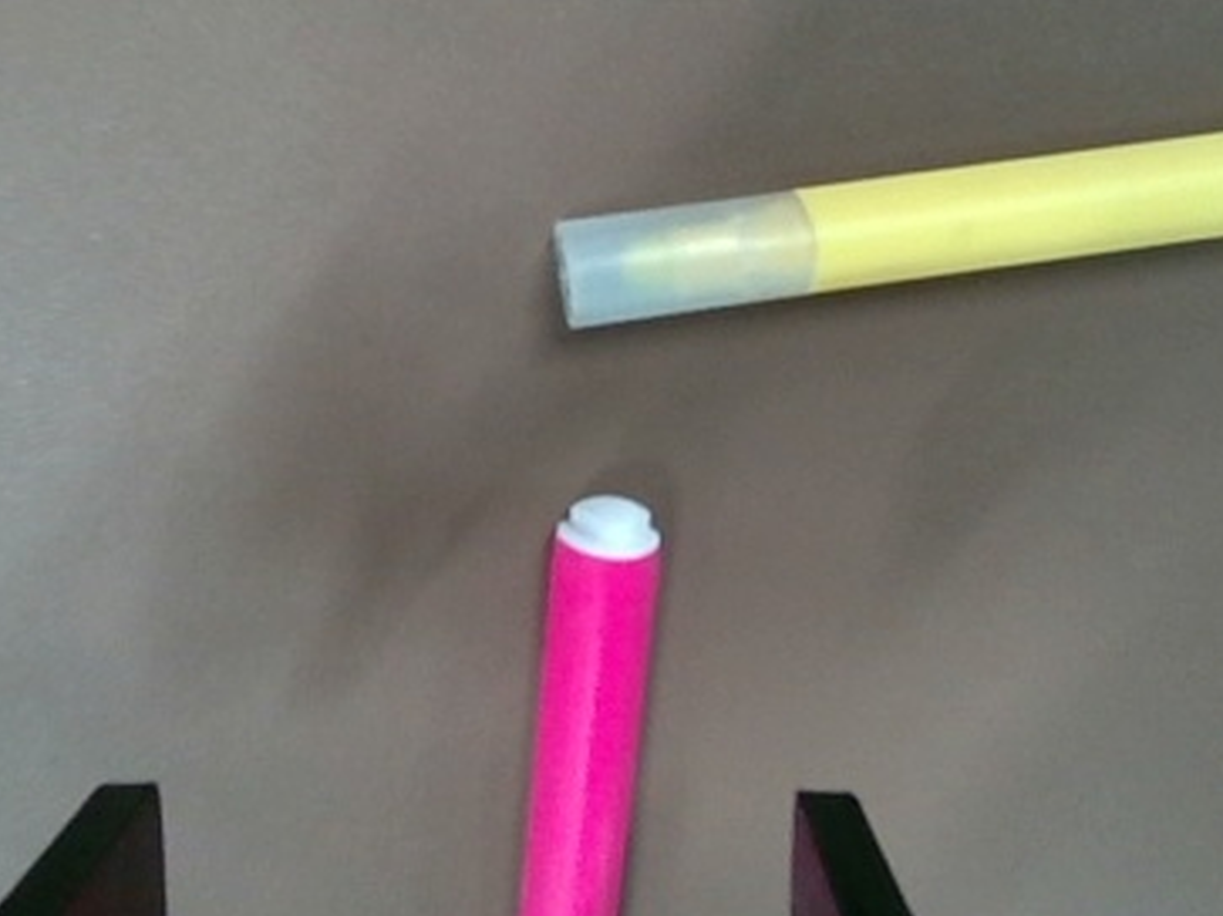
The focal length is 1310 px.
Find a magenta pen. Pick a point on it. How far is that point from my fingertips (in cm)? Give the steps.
Where the fingertips would meet: pixel (488, 840), depth ≈ 16.4 cm
Magenta pen: pixel (587, 846), depth ≈ 20.3 cm
Ahead = object depth − fingertip depth = 20.3 − 16.4 = 3.9 cm
Right of the fingertips ≈ 1.3 cm
Down from the fingertips ≈ 1.5 cm
Total distance = √(ahead² + right² + down²) = √(3.9² + 1.3² + 1.5²) = 4.4 cm
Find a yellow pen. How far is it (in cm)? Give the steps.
Pixel: (998, 217)
Edge pixels: (989, 164), (1004, 268)
Size in the image = √((1004 − 989)² + (268 − 164)²) = 105 px
True size ≈ 1.5 cm
Depth = focal length × true size / size in the image = 1310 × 1.5 / 105 = 18.7 cm
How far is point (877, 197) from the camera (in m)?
0.189
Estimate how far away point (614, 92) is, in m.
0.188
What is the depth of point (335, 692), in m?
0.200
